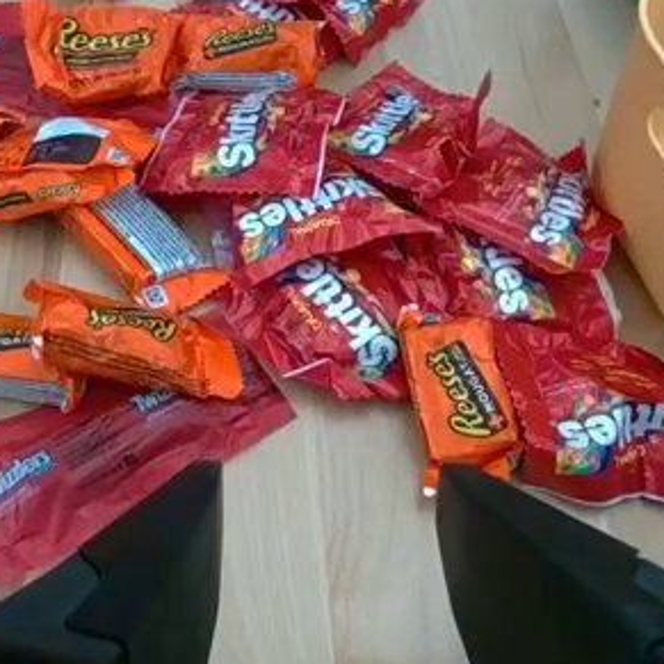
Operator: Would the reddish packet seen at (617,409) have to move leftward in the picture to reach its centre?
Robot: Yes.
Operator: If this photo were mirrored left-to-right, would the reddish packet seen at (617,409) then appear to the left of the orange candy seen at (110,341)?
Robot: Yes.
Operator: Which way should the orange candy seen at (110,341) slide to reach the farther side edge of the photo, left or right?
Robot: Right.
